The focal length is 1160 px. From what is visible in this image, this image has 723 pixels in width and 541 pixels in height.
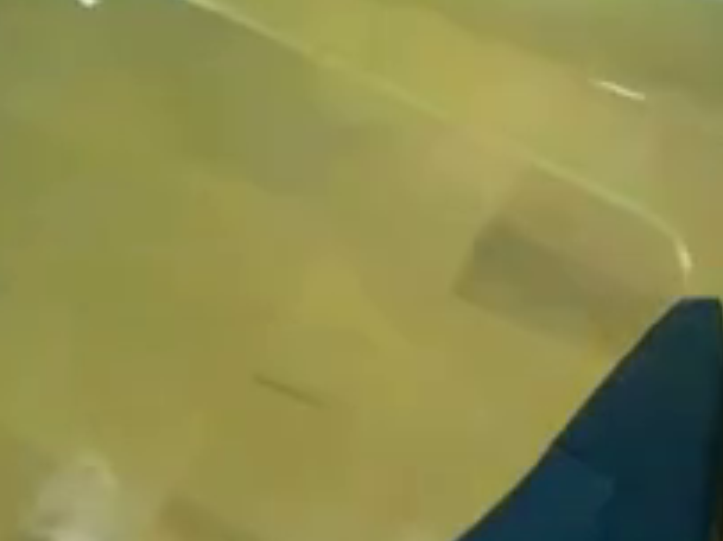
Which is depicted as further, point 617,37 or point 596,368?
point 617,37

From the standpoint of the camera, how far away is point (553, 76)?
183 mm

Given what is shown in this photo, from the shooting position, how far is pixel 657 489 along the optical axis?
6.7 centimetres

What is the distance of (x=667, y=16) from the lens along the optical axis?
0.17m

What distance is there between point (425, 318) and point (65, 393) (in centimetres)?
5.9

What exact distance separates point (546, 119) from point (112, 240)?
0.250ft

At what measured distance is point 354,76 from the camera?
20.2 centimetres

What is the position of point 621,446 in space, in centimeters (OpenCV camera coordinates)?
(1.6, 1.1, 7.2)

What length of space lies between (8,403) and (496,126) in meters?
0.09

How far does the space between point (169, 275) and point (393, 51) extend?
0.05 meters

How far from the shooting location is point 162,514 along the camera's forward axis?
17.6 cm

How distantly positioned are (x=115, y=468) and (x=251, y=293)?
0.103 feet

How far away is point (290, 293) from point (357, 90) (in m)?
0.04

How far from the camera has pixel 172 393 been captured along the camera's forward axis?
0.19 m

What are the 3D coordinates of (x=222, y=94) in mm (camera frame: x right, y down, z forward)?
(-24, -32, 213)

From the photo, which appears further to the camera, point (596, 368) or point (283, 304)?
point (283, 304)

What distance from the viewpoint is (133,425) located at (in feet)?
0.61

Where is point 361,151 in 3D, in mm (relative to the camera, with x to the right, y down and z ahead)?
(1, -20, 193)

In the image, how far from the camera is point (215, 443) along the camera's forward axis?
0.18 metres

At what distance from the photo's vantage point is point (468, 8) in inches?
7.75
